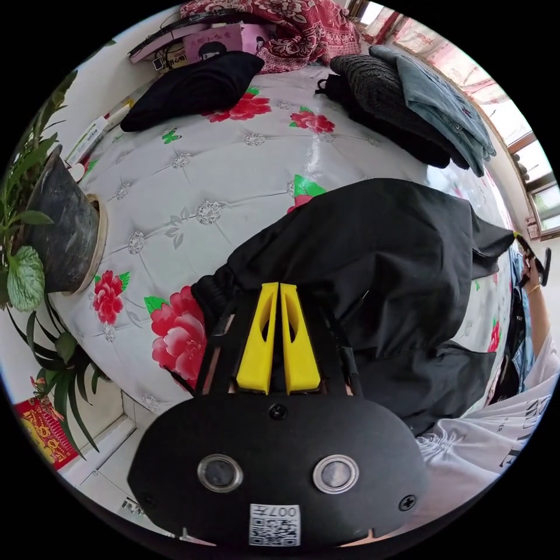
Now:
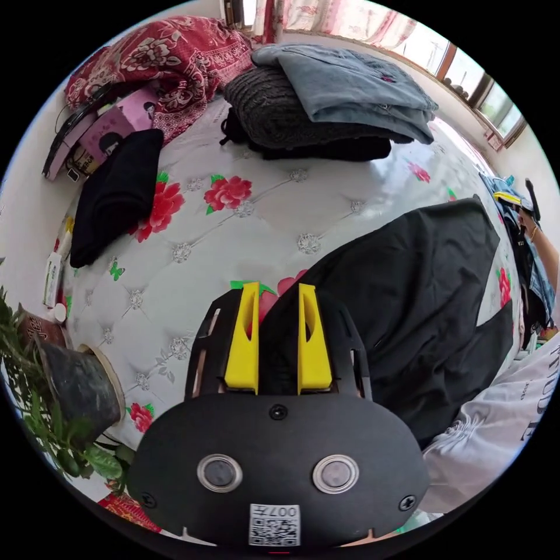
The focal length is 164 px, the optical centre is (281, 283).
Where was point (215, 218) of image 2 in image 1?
[297, 131]
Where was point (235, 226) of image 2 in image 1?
[313, 142]
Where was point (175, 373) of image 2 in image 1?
[186, 237]
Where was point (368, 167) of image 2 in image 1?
[426, 169]
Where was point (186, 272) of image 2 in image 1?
[252, 153]
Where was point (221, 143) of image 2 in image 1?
[316, 92]
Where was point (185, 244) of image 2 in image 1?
[260, 135]
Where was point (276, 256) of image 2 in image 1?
[341, 176]
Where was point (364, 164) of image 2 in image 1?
[423, 164]
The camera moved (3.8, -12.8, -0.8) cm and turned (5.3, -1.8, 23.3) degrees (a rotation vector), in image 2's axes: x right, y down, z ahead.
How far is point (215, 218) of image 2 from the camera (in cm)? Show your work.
Match in image 1: (297, 131)
Lens distortion: too large to triangulate
Depth ≈ 24.1 cm
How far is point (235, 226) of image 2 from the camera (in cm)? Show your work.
Match in image 1: (313, 142)
Lens distortion: too large to triangulate
Depth ≈ 23.8 cm
